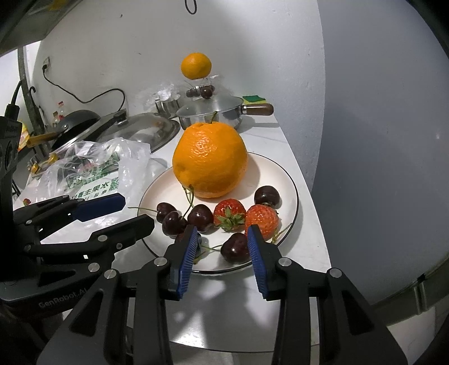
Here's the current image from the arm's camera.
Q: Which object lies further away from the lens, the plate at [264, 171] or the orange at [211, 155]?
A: the plate
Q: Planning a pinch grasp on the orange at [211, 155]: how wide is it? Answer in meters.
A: about 0.087 meters
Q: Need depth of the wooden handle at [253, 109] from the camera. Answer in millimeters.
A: about 361 millimeters
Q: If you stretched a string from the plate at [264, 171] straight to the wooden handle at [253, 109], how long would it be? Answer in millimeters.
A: about 199 millimeters
